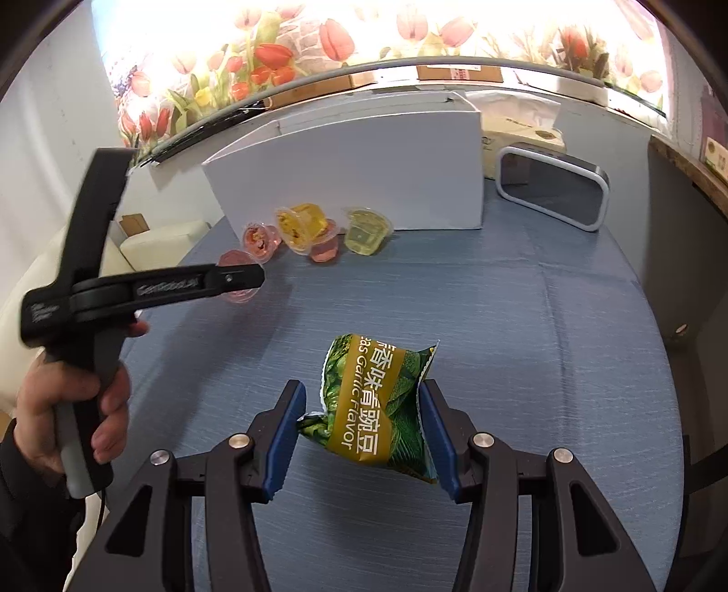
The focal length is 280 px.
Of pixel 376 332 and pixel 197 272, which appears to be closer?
pixel 197 272

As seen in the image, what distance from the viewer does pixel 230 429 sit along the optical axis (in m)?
0.17

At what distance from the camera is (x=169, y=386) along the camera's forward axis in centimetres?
20.2

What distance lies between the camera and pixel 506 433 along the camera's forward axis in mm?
132

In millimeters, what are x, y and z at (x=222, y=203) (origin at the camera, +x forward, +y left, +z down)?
(280, 159, -130)

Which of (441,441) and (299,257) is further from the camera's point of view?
(299,257)

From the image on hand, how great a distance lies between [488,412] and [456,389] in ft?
0.08

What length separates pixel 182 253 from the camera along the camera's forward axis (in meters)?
0.81

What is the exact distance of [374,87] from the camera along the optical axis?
419mm

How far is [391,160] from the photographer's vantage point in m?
0.22

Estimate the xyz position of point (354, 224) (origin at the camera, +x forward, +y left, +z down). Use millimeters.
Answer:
(249, 4, -84)

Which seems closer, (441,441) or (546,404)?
(441,441)

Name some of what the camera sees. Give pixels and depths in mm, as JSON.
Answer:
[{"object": "green pea snack bag", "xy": [380, 410], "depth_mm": 99}, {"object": "box", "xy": [355, 178], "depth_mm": 237}, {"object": "blue cloth", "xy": [523, 342], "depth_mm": 166}]

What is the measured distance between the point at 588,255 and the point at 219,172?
39.0 centimetres

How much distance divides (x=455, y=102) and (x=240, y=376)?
0.42m

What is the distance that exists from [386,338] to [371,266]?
81mm

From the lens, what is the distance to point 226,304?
0.26m

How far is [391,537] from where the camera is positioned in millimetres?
110
